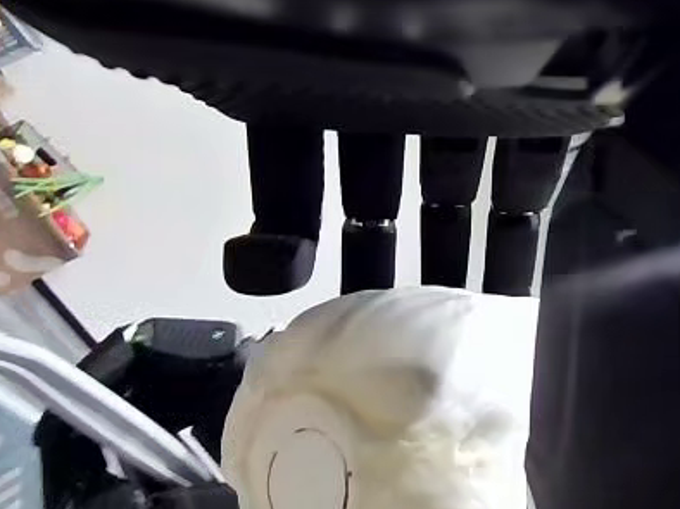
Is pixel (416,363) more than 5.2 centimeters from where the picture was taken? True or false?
True
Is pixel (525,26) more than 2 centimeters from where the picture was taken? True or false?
True
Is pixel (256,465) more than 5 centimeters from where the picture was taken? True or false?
True
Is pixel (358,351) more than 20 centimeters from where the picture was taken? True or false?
False
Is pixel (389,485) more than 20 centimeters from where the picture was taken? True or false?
False
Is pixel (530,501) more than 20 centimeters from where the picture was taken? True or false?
False
